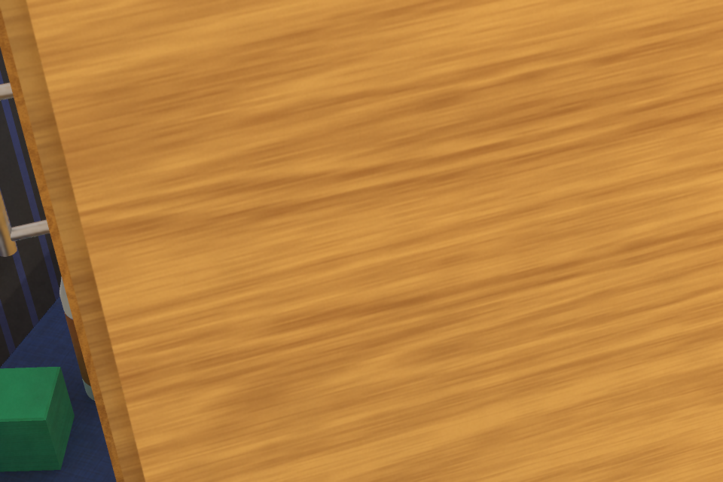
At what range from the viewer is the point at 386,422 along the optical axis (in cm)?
42.3

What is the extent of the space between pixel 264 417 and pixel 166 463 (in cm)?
3.2

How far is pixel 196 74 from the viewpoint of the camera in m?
0.332

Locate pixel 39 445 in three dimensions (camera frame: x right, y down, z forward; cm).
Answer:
(-22.0, 14.0, 94.7)

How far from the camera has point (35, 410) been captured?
93.7 cm

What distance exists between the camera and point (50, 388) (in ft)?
3.128

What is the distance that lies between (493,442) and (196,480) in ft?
0.317

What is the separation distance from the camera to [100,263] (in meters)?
0.356

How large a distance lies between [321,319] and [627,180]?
0.314 feet

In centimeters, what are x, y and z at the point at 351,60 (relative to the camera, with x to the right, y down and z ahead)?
(-0.3, -4.5, 34.3)

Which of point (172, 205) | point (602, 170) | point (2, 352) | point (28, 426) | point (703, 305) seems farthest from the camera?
point (2, 352)

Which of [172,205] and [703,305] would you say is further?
[703,305]

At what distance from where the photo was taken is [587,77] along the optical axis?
14.51 inches

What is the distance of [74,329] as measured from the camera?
3.190ft

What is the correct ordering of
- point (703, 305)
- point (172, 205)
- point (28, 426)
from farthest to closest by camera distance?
point (28, 426) → point (703, 305) → point (172, 205)

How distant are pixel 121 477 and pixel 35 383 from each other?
0.771 feet

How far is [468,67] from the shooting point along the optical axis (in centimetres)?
35.5

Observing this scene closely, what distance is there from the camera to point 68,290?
2.172ft

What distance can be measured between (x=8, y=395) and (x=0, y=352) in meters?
0.265

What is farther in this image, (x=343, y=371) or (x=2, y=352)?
(x=2, y=352)

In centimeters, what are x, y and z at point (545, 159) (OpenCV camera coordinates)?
(5.1, -2.2, 38.1)

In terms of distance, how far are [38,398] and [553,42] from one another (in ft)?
2.186
